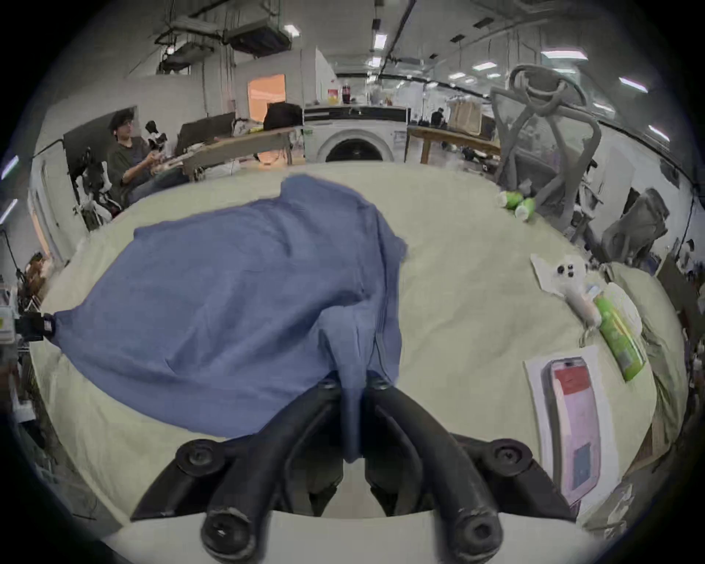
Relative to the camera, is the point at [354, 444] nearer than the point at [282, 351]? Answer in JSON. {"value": true}
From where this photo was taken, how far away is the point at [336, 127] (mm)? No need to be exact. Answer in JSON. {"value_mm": 945}
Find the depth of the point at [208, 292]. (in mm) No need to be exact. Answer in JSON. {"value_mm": 220}
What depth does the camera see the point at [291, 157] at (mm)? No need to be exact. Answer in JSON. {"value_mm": 1117}
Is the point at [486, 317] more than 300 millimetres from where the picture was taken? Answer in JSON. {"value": false}
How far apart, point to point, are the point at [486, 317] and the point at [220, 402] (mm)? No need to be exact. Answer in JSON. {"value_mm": 270}
